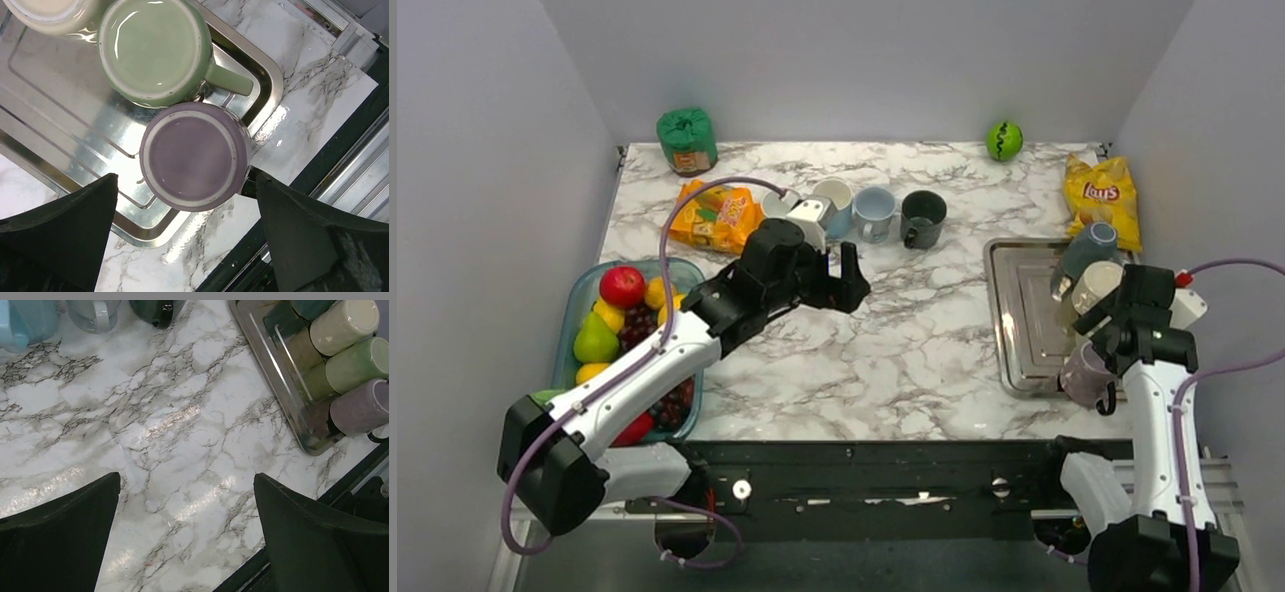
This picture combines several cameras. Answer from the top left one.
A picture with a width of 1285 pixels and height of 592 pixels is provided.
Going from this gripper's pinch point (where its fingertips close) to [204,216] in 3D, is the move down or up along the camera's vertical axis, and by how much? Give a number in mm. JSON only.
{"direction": "down", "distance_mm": 62}

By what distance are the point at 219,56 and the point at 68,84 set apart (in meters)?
0.169

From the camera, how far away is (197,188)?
17.4 centimetres

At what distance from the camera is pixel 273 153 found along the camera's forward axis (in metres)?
0.262

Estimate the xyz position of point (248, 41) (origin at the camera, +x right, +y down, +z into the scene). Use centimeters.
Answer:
(5.1, -10.2, 23.0)

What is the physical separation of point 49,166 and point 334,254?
0.995 feet

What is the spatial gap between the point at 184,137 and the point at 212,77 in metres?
0.049

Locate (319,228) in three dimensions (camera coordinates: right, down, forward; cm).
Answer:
(3.7, 2.4, 7.1)

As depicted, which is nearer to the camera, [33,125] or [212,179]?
[212,179]

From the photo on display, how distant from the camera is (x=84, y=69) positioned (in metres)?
0.257

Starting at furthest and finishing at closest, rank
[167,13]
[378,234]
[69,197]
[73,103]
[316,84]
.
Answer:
[73,103] → [316,84] → [167,13] → [69,197] → [378,234]

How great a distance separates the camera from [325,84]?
24.3 centimetres

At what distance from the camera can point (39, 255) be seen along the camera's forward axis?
0.074 m

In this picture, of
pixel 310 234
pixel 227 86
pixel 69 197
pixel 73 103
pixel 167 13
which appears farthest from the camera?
pixel 73 103

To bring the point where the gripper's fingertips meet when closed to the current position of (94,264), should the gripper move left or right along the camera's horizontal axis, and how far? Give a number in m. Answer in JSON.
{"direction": "left", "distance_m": 0.043}

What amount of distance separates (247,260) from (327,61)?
24.6 cm

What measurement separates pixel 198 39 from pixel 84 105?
167 millimetres

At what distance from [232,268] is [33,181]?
10.65 inches

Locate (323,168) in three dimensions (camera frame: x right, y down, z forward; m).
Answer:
(0.143, 0.024, 0.265)

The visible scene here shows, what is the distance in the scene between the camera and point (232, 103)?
0.829 feet

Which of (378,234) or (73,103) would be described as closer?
(378,234)

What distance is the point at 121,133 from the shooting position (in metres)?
0.269

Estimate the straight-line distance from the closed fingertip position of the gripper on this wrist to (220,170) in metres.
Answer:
0.031

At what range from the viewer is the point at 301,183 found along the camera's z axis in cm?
26.9

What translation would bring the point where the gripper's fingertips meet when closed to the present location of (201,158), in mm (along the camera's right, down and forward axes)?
(10, -12, 23)

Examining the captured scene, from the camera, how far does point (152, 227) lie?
288mm

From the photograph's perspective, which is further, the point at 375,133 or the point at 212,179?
the point at 375,133
